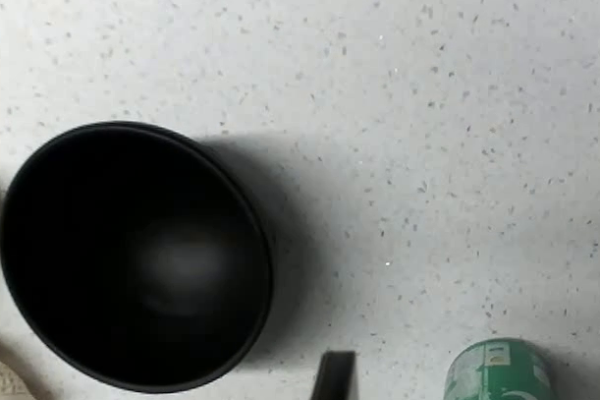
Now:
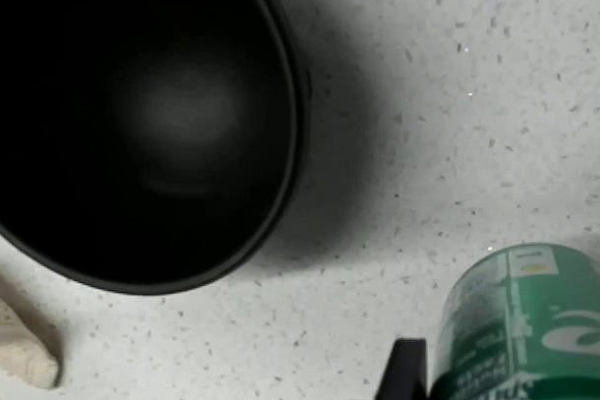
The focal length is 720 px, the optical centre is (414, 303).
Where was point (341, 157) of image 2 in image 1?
[291, 294]
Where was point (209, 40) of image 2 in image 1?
[205, 210]
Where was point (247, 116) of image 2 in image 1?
[227, 264]
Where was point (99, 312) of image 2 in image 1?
[90, 386]
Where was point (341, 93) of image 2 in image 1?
[295, 252]
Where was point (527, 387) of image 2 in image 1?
moved
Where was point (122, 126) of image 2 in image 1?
[133, 262]
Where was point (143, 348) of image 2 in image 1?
out of view
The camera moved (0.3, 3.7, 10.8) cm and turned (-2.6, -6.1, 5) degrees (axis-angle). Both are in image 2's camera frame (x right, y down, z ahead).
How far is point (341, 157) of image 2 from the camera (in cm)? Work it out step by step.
In image 1: (291, 294)
Lens distortion: small
With the camera's turn undone = (291, 294) rotated by (2.6, 6.1, -5) degrees = (367, 269)
Parallax in y = 269 − 157 = 112 px
Pixels from centre = 269 − 303 = -34 px
Depth = (focal length × move down − pixels from centre × move ahead) ÷ parallax = (720 × 3.7 − (-34) × 10.8) ÷ 112 = (2664 − (-367.2)) ÷ 112 = 3031.2 ÷ 112 = 27.1 cm
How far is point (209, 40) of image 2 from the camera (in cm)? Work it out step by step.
In image 1: (205, 210)
Lens distortion: small
With the camera's turn undone = (205, 210) rotated by (2.6, 6.1, -5) degrees = (276, 194)
Parallax in y = 194 − 40 = 154 px
Pixels from centre = 194 − 303 = -109 px
Depth = (focal length × move down − pixels from centre × move ahead) ÷ parallax = (720 × 3.7 − (-109) × 10.8) ÷ 154 = (2664 − (-1177.2)) ÷ 154 = 3841.2 ÷ 154 = 24.9 cm
